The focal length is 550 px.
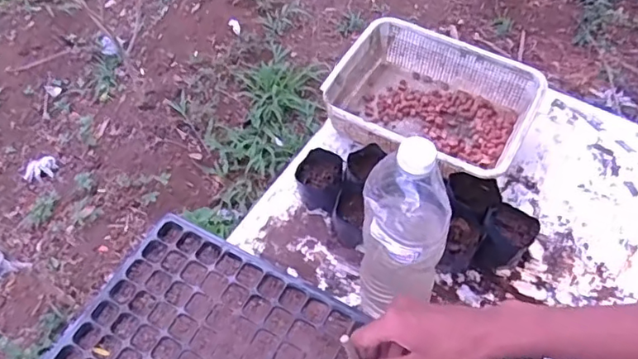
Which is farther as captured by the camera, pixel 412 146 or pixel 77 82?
pixel 77 82

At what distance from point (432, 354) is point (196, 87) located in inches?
60.52

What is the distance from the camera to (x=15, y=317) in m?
1.48

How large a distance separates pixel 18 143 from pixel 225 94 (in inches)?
29.74

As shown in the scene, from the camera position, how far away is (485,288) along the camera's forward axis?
28.20 inches

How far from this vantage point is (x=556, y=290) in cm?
71.6

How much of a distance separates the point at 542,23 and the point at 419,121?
142.6 centimetres

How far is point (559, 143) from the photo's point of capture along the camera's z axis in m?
0.85

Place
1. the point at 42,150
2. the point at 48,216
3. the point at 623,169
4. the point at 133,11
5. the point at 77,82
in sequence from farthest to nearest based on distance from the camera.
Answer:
the point at 133,11 → the point at 77,82 → the point at 42,150 → the point at 48,216 → the point at 623,169

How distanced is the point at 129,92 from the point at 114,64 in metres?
0.26

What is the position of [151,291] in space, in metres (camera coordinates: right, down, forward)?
(-0.208, 0.139, 0.681)

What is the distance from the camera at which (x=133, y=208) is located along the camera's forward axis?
157.6cm

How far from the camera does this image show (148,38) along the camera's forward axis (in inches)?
85.79

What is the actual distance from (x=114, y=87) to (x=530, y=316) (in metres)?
1.87

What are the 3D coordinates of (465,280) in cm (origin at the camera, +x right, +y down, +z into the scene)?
(19.4, 13.4, 72.2)

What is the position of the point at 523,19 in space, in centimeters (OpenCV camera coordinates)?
(77.0, -60.2, 206.0)

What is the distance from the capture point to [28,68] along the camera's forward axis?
2109mm

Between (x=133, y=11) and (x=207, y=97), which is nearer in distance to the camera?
(x=207, y=97)

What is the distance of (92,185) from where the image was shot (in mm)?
1663

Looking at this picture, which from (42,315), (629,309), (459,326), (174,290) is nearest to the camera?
(629,309)

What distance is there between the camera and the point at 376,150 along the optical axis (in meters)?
0.78

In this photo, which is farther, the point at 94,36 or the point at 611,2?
the point at 94,36

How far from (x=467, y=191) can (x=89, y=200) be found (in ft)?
4.10
